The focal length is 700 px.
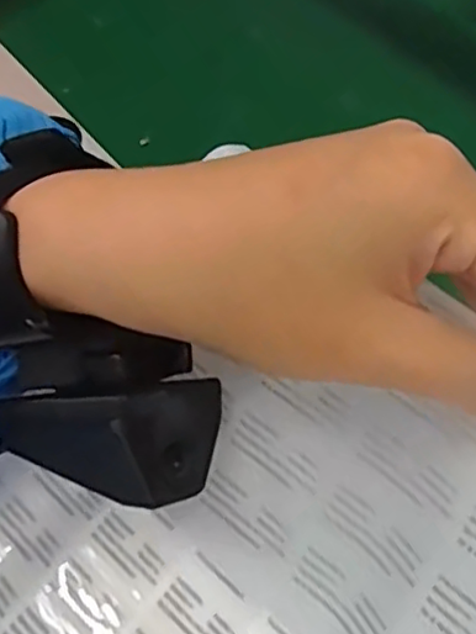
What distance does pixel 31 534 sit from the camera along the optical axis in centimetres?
28.7

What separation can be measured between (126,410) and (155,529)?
10.6cm

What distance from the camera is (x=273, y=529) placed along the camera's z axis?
0.21 meters

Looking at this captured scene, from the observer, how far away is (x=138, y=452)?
0.604 feet

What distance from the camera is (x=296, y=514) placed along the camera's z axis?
204 millimetres

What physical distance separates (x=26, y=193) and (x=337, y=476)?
10.7 centimetres

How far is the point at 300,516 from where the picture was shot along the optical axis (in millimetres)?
204

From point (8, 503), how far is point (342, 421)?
0.15 meters

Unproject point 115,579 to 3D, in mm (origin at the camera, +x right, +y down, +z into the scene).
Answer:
(-38, 82, 273)

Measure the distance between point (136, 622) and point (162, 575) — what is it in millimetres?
14

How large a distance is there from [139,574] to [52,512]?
4.1cm

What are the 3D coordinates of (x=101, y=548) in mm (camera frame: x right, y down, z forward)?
(-44, 74, 278)

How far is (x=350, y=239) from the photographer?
144 millimetres

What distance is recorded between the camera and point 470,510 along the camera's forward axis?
17.5cm

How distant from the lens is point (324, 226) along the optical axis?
0.473 feet

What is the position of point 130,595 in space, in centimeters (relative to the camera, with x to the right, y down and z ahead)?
(-3.3, 8.7, 27.1)

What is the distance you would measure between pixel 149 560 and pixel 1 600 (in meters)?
0.05

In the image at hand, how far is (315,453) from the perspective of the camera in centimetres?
20.1
